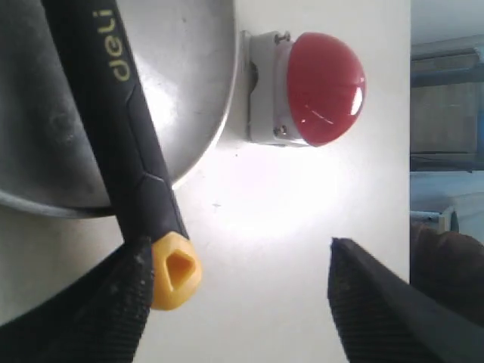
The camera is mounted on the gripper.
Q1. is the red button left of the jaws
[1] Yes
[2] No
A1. [2]

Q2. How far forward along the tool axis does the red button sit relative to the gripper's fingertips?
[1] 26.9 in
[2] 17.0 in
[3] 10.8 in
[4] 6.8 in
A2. [4]

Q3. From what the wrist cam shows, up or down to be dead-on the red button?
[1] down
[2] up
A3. [2]

